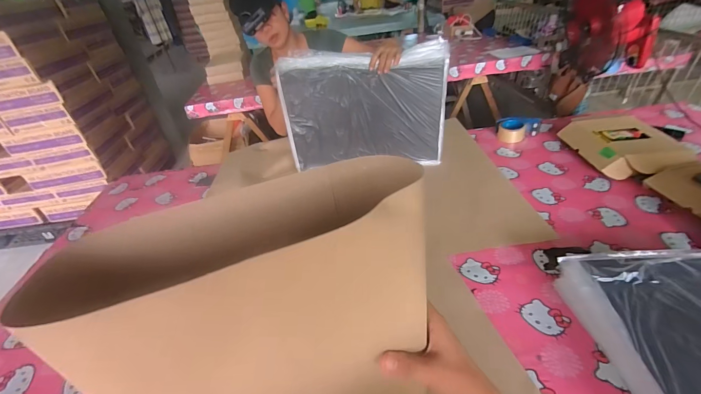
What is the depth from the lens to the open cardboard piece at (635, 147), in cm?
106.8
